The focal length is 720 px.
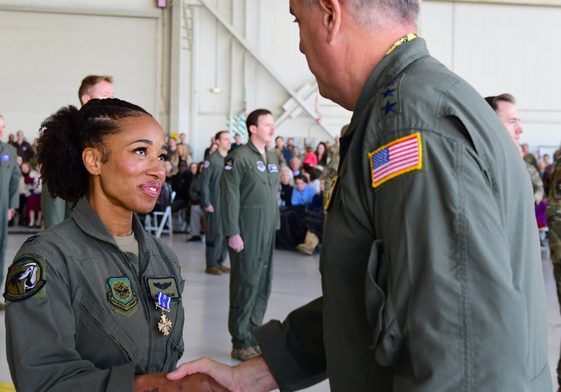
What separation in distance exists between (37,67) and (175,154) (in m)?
5.49

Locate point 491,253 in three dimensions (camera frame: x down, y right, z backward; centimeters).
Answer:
(9, 35, -120)

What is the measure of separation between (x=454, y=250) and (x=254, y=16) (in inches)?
703

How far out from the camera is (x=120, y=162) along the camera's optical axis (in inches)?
84.1

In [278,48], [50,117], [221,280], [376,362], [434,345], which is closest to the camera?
[434,345]

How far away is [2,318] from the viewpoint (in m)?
6.89

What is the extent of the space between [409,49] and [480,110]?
0.21 metres

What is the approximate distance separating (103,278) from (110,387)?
0.32 m

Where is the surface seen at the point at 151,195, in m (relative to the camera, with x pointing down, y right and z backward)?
(0.00, -0.39, -2.18)

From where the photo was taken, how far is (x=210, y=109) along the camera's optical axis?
18469mm

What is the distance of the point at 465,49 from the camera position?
62.3 ft

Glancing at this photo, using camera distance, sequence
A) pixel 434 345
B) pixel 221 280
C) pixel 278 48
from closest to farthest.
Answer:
1. pixel 434 345
2. pixel 221 280
3. pixel 278 48

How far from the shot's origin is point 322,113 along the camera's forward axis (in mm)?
18628

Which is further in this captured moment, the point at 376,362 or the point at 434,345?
the point at 376,362

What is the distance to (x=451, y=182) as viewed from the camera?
1.22 meters

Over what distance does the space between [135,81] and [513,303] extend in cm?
1815

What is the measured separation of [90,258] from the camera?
6.39 ft

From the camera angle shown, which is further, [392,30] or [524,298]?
[392,30]

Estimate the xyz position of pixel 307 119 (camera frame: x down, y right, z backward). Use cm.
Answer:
(-198, 69, -1862)

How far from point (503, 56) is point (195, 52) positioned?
26.8 ft

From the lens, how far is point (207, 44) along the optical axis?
18.4 meters

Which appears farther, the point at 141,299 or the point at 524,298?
the point at 141,299

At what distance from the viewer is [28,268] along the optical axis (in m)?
1.77
